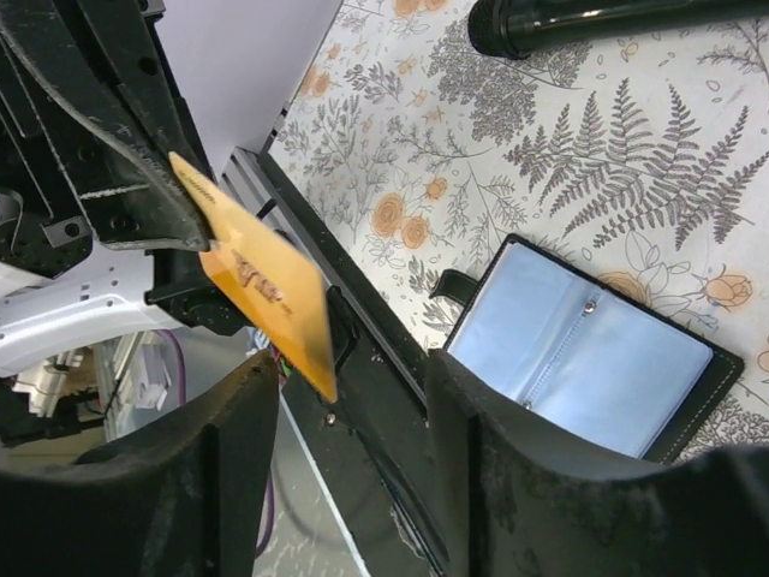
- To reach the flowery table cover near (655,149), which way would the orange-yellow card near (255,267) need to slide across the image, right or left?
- right
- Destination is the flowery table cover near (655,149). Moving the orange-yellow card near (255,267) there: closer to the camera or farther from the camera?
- farther
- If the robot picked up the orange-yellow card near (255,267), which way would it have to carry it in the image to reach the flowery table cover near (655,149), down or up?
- up
